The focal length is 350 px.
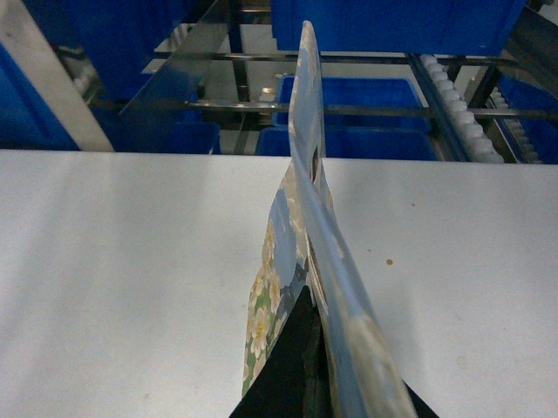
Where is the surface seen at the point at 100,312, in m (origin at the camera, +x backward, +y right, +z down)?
(-0.263, -0.140, 0.073)

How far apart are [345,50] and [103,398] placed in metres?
0.668

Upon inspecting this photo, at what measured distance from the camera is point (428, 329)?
0.248 meters

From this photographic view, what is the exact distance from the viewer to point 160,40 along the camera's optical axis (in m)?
0.679

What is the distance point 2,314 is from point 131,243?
105 mm

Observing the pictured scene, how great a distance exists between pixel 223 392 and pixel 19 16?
29.8 cm

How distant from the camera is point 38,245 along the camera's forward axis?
0.297 m

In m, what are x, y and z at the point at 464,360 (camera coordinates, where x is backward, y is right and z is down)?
(-0.236, 0.122, 0.098)

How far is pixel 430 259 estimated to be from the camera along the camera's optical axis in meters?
0.278

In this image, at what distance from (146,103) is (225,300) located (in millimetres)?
310

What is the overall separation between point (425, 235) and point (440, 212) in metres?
0.029

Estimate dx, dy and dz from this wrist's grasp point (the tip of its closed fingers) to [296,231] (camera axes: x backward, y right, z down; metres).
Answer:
(-0.027, -0.005, -0.017)

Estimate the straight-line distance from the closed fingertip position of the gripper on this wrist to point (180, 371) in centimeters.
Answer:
17.9

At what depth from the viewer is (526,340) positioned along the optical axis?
0.242 metres

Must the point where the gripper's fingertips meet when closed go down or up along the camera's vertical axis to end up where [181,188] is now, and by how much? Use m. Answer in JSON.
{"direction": "up", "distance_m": 0.049}

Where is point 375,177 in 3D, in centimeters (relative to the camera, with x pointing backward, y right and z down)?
(-32.6, 8.4, -3.6)

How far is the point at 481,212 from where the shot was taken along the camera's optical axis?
0.989 feet

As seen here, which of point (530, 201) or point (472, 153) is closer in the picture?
point (530, 201)

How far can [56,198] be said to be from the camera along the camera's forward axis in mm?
324

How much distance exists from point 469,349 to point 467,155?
0.998 feet

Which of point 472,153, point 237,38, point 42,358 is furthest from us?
point 237,38

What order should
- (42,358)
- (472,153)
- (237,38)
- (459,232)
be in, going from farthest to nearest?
(237,38) → (472,153) → (459,232) → (42,358)

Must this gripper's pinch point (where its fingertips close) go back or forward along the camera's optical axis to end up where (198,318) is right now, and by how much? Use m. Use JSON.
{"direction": "forward", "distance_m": 0.156}

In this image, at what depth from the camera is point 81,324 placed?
25.9 centimetres

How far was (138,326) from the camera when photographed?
0.256 metres

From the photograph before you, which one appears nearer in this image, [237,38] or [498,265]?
[498,265]

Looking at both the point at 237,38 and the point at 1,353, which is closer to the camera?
the point at 1,353
